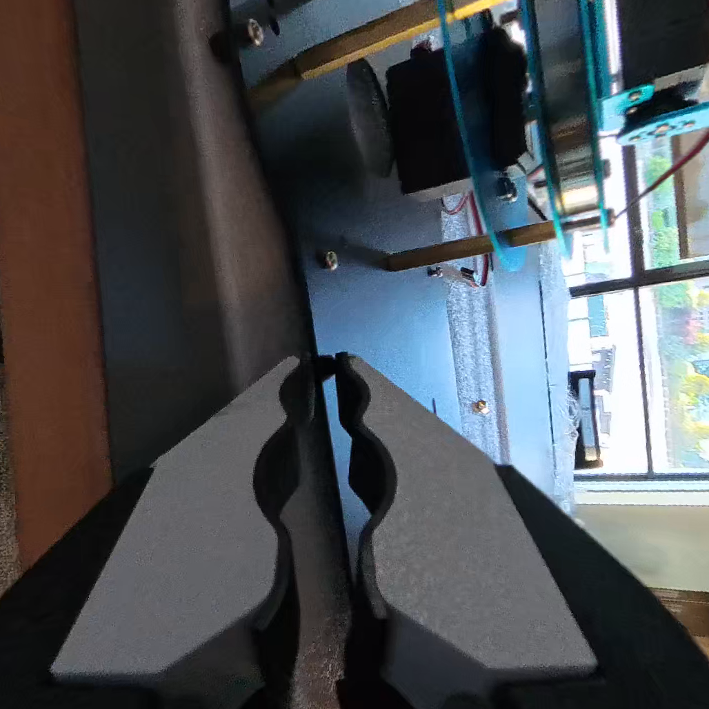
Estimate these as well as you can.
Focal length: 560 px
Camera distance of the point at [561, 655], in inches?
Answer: Estimated at 2.5 in.
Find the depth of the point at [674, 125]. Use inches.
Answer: Its depth is about 6.7 in.
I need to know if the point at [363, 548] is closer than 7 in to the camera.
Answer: yes
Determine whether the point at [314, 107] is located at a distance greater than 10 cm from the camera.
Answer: yes
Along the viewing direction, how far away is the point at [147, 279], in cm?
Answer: 11.4 cm, roughly.
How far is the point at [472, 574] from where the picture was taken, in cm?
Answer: Maybe 7.4 cm.
